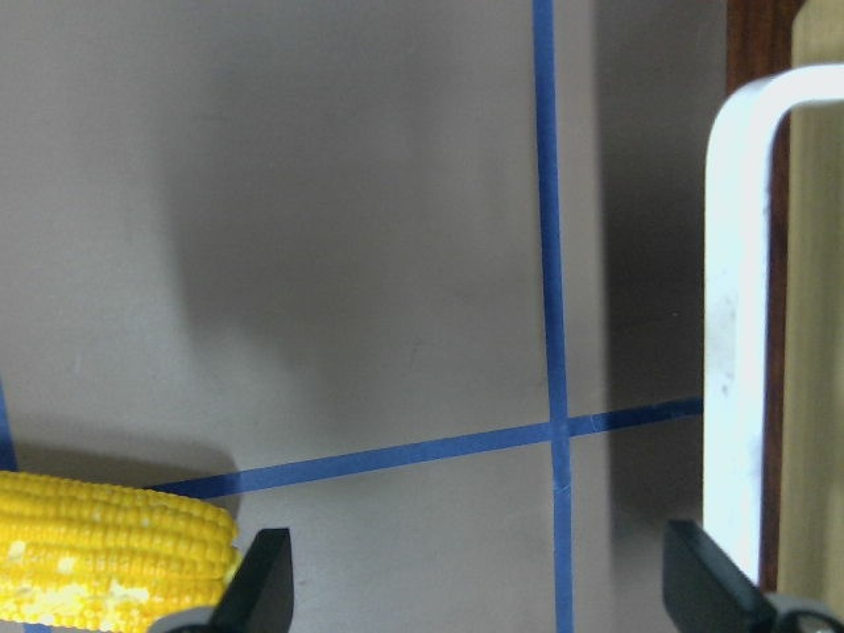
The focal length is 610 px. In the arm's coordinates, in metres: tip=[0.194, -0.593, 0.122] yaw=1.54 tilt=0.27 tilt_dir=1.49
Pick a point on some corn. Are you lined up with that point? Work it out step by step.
Corn: at (98, 557)
Where the gripper would land: (382, 412)
Error right in the picture ~ -0.111 m
Error up in the picture ~ -0.029 m
Picture right, in the arm's axes = (cos(yaw), sin(yaw)) = (cos(1.54), sin(1.54)) = (0.031, 1.000)
Picture up, in the arm's axes = (-sin(yaw), cos(yaw)) = (-1.000, 0.031)
Move = error right * picture right + error up * picture up = -0.111 * (0.031, 1.000) + (-0.029) * (-1.000, 0.031) = (0.026, -0.112) m
New position = tip + move = (0.194, -0.593) + (0.026, -0.112) = (0.220, -0.705) m
Distance to move = sqrt(0.026**2 + (-0.112)**2) = 0.115 m
Lined up (within 0.02 m)? 0.115 >= 0.02, so no
